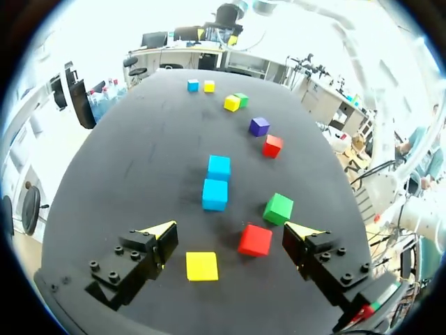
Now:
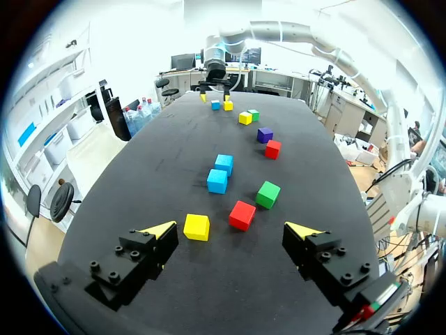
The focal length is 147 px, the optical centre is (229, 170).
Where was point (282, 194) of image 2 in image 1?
hidden
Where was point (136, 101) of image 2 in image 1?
[102, 83]
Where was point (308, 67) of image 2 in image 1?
[284, 53]
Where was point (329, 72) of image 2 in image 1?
[308, 60]
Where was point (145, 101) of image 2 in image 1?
[112, 82]
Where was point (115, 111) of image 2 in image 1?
[79, 95]
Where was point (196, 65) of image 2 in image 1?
[168, 43]
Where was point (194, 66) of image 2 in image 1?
[166, 44]
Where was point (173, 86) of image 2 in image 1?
[142, 65]
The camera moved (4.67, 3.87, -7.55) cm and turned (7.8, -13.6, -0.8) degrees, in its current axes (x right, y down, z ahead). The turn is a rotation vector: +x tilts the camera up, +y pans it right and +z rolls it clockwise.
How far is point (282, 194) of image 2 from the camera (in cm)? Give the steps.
Same point in image 1: hidden, so can't triangulate
Depth by eye ≈ 26.4 cm
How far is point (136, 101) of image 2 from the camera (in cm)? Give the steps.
Same point in image 1: (102, 83)
Lens distortion: too large to triangulate
Depth by eye ≈ 193.3 cm
